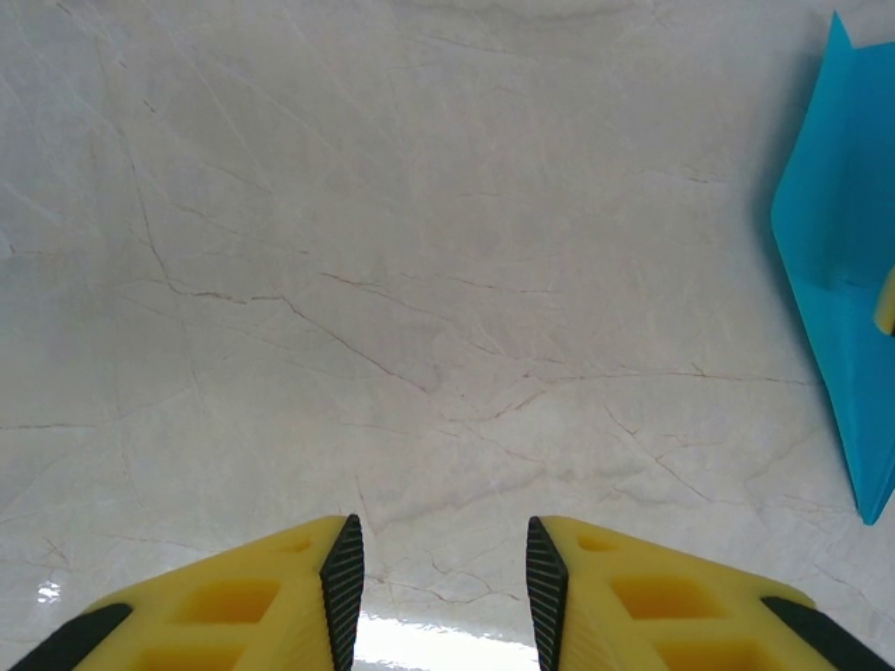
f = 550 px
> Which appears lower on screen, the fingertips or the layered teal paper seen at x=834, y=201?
the fingertips
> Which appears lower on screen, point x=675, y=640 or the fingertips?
point x=675, y=640
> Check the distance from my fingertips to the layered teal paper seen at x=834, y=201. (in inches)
9.6
